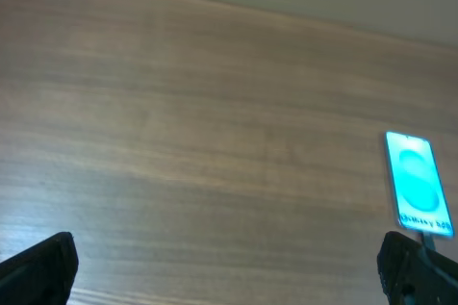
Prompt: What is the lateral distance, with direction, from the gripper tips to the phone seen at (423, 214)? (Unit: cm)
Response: Just about 24.2 centimeters right.

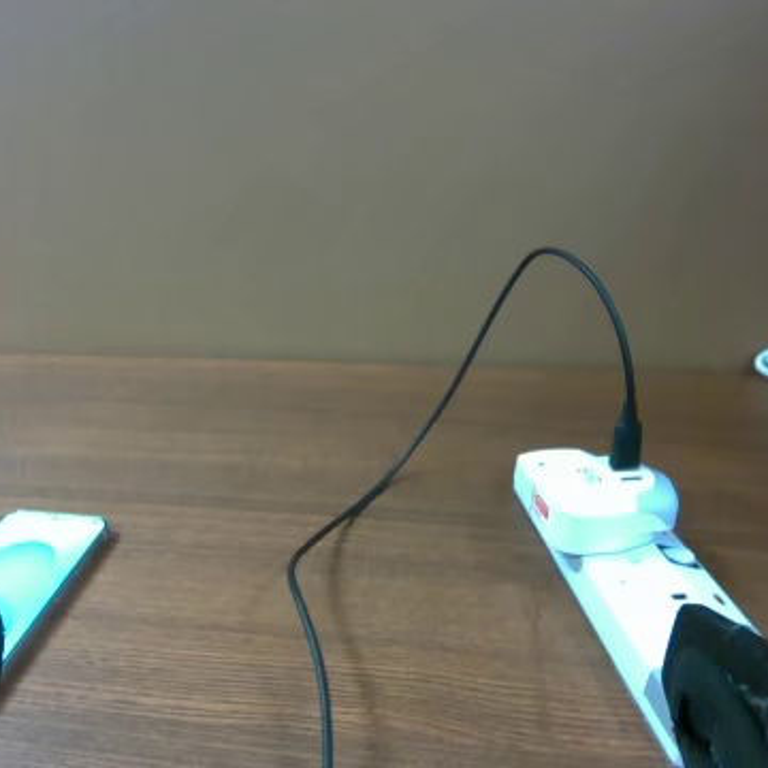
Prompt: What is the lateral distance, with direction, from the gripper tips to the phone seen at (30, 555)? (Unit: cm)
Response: Just about 17.2 centimeters left.

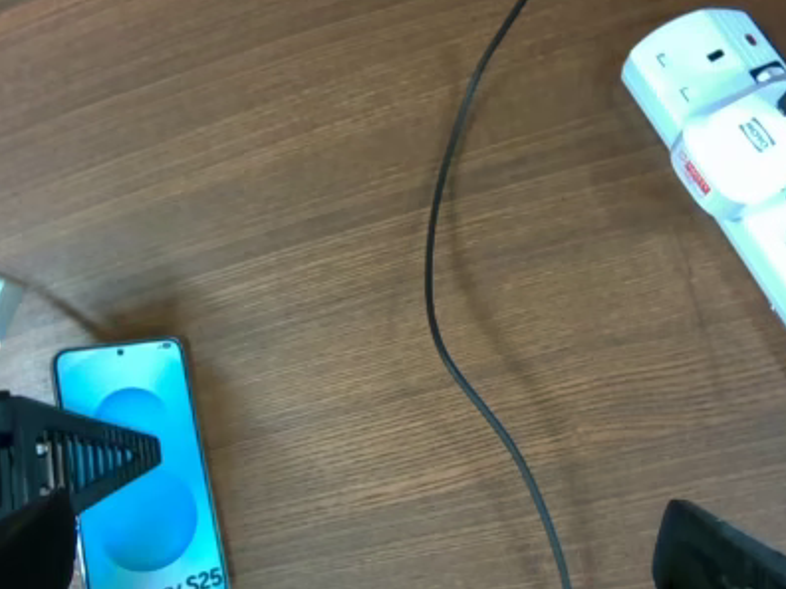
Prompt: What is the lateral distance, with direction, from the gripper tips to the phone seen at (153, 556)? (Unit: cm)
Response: Just about 10.9 centimeters left.

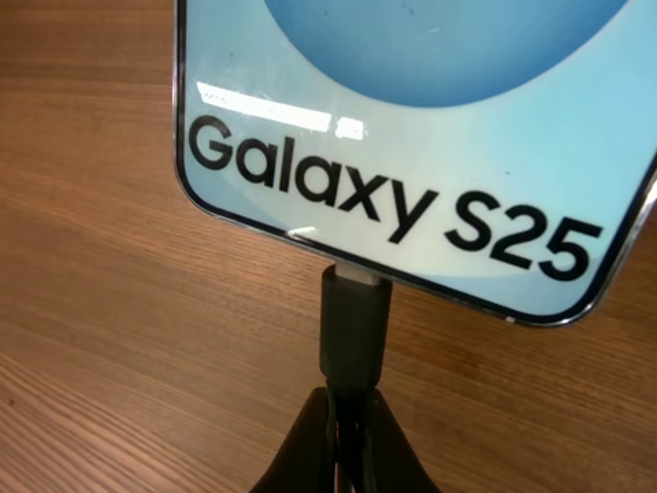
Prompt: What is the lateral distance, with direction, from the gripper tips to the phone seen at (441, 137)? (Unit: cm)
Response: Just about 1.3 centimeters right.

